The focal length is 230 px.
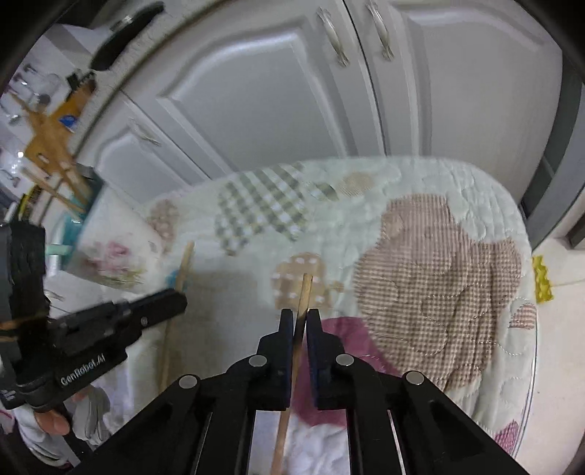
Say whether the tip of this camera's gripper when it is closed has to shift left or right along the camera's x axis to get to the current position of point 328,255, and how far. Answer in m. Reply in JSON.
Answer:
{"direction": "right", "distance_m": 0.022}

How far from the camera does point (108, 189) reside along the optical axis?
17.4 centimetres

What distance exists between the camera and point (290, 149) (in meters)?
0.44

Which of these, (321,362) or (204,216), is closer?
(321,362)

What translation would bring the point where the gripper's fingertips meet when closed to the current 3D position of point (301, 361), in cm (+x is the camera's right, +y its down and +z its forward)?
(0.3, 3.0, 0.6)

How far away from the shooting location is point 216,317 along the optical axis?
0.17m

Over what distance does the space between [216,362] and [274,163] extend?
0.45 metres

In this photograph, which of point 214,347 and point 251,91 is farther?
point 251,91

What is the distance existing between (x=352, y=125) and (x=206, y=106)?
28.7 centimetres

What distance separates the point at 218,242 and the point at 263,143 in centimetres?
32.3

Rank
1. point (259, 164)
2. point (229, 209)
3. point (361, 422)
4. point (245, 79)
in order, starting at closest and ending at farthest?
point (361, 422)
point (229, 209)
point (245, 79)
point (259, 164)

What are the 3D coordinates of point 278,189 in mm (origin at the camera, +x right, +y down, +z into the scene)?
(-15, -64, 202)

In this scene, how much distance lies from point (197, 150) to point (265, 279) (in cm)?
44.9

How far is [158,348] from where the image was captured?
0.623 ft

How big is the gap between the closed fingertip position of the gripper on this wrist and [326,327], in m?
0.02

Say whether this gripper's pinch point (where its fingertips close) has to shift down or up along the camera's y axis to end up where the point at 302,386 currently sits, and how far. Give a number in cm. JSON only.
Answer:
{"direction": "down", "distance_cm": 4.5}

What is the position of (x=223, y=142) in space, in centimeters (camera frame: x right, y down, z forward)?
(-15.8, -26.0, 43.4)

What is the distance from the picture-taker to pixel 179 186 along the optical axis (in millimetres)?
592

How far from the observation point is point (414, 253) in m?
0.13

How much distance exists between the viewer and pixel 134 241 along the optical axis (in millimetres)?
204

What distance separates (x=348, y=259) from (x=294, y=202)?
0.235 feet

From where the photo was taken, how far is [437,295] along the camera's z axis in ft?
0.38

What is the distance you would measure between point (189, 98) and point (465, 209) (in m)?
0.47

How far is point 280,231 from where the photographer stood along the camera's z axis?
0.18 metres

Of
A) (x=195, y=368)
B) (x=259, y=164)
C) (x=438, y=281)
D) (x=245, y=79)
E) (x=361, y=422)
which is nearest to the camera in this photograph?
(x=361, y=422)

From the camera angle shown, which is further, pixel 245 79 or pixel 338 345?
pixel 245 79

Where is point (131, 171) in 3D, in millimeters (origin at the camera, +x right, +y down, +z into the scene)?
(-498, -269, 518)
